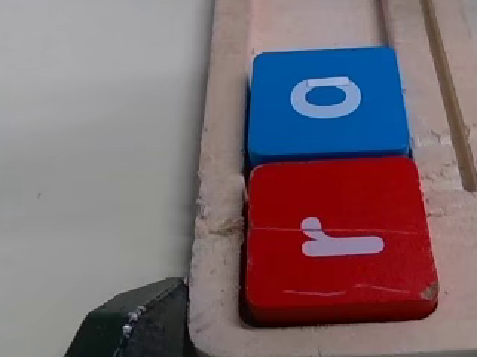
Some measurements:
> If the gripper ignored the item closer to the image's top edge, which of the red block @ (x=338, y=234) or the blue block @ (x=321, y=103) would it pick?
The red block.
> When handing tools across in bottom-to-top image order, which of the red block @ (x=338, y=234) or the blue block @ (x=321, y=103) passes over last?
The blue block.
